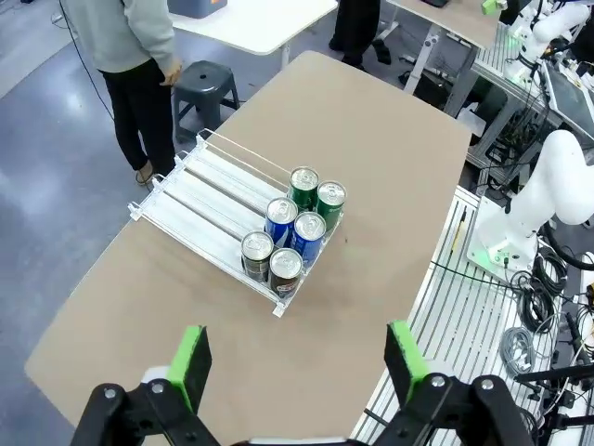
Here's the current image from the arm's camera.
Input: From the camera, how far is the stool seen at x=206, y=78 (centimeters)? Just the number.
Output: 156.6
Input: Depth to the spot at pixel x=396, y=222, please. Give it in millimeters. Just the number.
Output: 725
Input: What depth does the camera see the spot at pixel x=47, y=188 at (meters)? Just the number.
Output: 1.629
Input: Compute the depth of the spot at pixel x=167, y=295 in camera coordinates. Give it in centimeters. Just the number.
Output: 58.9
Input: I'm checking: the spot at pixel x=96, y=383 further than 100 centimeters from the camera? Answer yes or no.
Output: No
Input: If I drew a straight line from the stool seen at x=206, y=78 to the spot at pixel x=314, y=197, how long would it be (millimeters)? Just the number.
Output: 1298
